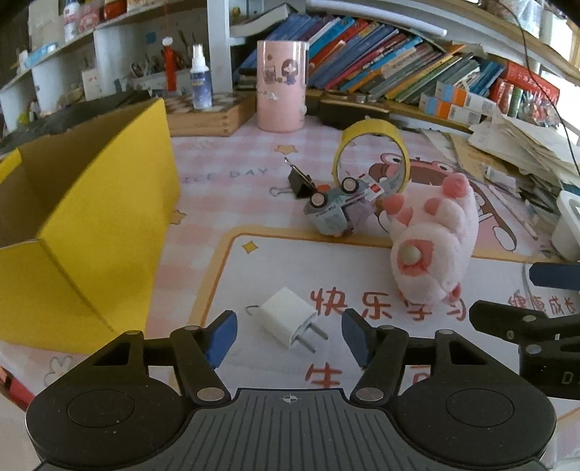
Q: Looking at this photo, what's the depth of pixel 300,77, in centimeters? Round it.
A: Depth: 37 cm.
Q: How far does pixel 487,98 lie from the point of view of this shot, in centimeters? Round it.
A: 45 cm or so.
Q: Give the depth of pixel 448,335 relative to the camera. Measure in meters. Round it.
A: Close to 0.08 m.
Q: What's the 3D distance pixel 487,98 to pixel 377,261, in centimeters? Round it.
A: My estimate is 58 cm.
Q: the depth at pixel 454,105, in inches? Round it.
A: 18 in.
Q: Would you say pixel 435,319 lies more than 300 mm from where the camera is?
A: no
